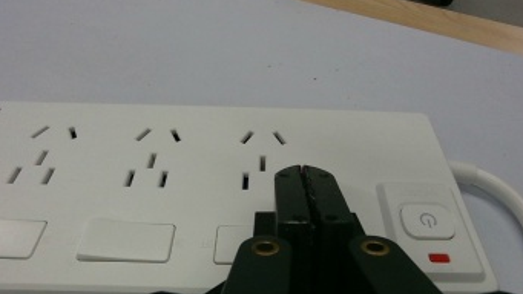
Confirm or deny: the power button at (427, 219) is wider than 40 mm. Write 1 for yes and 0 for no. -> 0
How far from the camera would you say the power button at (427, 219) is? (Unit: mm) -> 115 mm.
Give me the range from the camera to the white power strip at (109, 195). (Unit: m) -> 0.12 m.
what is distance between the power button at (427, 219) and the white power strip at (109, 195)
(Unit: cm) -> 11 cm.
